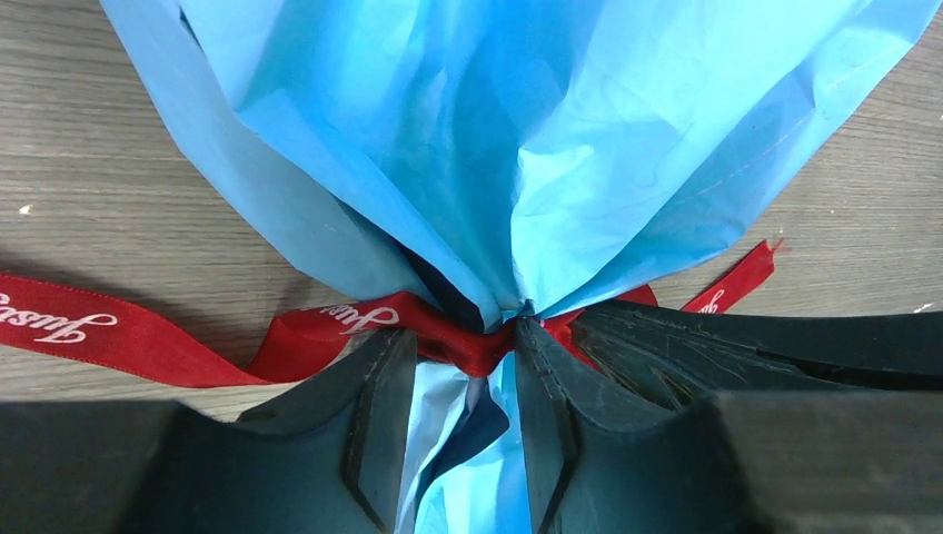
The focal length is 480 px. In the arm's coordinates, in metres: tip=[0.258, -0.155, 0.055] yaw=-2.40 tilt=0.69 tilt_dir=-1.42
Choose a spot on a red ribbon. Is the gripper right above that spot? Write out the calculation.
Red ribbon: at (63, 322)
Going straight down, the gripper lands at: (461, 327)
Error right in the image: about -0.108 m
Error up in the image: about 0.007 m
Image right, in the arm's axes = (cos(yaw), sin(yaw)) = (cos(-2.40), sin(-2.40)) = (-0.737, -0.675)
Image up, in the arm's axes = (-sin(yaw), cos(yaw)) = (0.675, -0.737)
Move = error right * image right + error up * image up = -0.108 * (-0.737, -0.675) + 0.007 * (0.675, -0.737) = (0.084, 0.068) m
Target = tip + move = (0.258, -0.155) + (0.084, 0.068) = (0.342, -0.087) m
Length of the move = sqrt(0.084^2 + 0.068^2) = 0.108 m
Lined up (within 0.02 m)? 0.108 >= 0.02, so no
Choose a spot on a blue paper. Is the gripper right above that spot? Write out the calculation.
Blue paper: at (561, 141)
Going straight down, the gripper lands at: (461, 327)
Error right in the image: about 0.008 m
Error up in the image: about 0.058 m
Image right, in the arm's axes = (cos(yaw), sin(yaw)) = (cos(-2.40), sin(-2.40)) = (-0.737, -0.675)
Image up, in the arm's axes = (-sin(yaw), cos(yaw)) = (0.675, -0.737)
Move = error right * image right + error up * image up = 0.008 * (-0.737, -0.675) + 0.058 * (0.675, -0.737) = (0.033, -0.048) m
Target = tip + move = (0.258, -0.155) + (0.033, -0.048) = (0.291, -0.203) m
Length of the move = sqrt(0.033^2 + (-0.048)^2) = 0.058 m
Lined up (within 0.02 m)? 0.058 >= 0.02, so no
